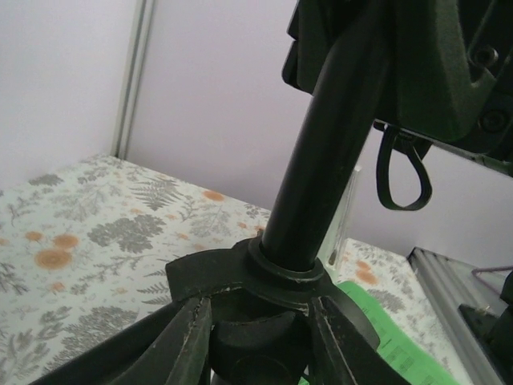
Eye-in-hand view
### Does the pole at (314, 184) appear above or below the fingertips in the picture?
Above.

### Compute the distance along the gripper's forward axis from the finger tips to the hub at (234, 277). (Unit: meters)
0.010 meters.

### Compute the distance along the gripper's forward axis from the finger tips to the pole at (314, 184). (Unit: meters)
0.019 meters.

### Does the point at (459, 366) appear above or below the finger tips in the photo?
Below.

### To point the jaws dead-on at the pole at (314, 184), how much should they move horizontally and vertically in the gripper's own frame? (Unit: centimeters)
1.5 centimeters right and 3.1 centimeters up.

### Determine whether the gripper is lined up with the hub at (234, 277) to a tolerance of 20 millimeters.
Yep.

